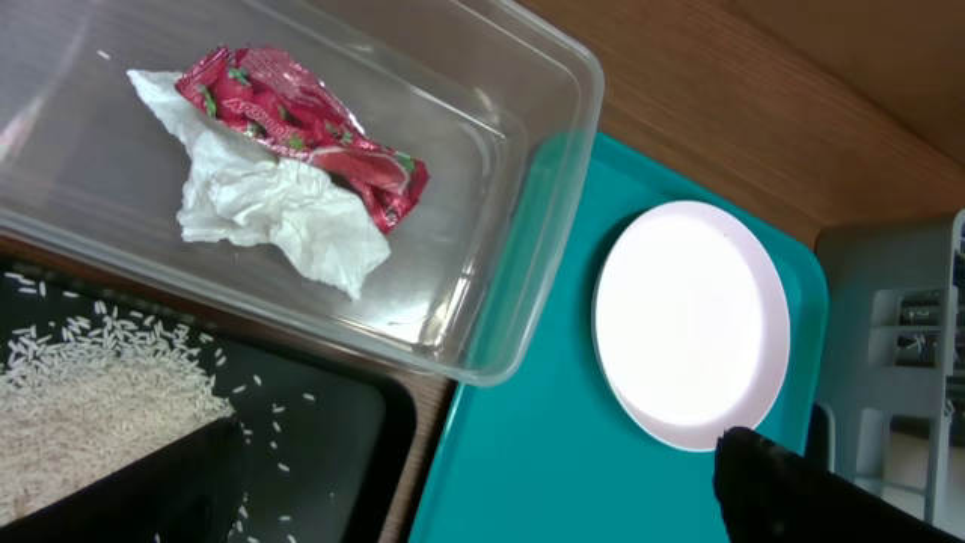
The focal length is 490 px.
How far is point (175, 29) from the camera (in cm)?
28.5
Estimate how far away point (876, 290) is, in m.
0.404
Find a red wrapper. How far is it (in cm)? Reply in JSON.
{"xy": [246, 85], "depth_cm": 25.1}
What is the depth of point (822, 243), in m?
0.461
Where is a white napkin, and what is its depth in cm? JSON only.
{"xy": [263, 198], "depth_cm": 25.7}
